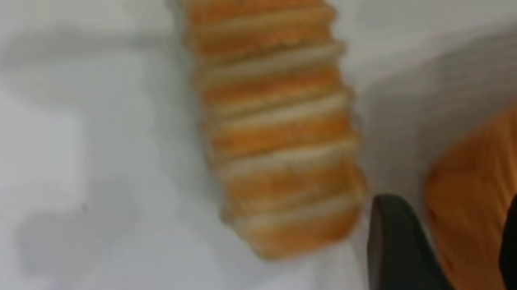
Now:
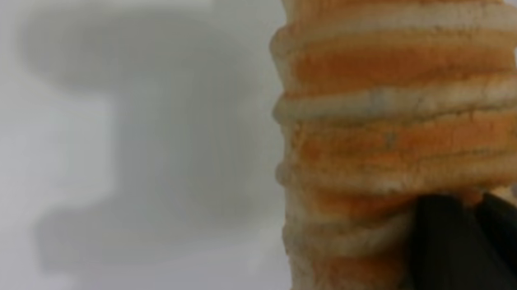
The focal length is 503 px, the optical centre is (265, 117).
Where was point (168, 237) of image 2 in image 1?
[142, 92]
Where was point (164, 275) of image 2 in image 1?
[133, 128]
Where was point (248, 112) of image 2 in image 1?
out of view
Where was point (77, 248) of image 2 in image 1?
[55, 85]
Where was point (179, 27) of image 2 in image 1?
out of view
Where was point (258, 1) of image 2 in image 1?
out of view
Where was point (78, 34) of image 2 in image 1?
out of view
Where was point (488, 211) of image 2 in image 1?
on the gripper
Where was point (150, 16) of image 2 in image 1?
out of view
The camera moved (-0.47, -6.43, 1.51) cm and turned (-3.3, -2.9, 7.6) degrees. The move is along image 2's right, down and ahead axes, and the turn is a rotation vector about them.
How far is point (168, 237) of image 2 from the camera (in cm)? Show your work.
Match in image 1: (142, 92)
Lens distortion: small
Without the rotation = (142, 92) rotated by (3.3, 2.9, -7.6) degrees = (164, 78)
Parallax in y = 78 - 237 = -159 px
Pixels from centre = 78 - 117 = -39 px
Depth = (focal length × move down - pixels from centre × move ahead) / parallax = (503 × (-6.43) - (-39) × 1.51) / (-159) = (-3234.29 - (-58.89)) / (-159) = -3175.4 / (-159) = 20.0 cm
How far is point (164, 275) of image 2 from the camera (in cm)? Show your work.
Match in image 1: (133, 128)
Lens distortion: small
Without the rotation = (133, 128) rotated by (3.3, 2.9, -7.6) degrees = (161, 115)
Parallax in y = 115 - 275 = -160 px
Pixels from centre = 115 - 117 = -2 px
Depth = (focal length × move down - pixels from centre × move ahead) / parallax = (503 × (-6.43) - (-2) × 1.51) / (-160) = (-3234.29 - (-3.02)) / (-160) = -3231.27 / (-160) = 20.2 cm
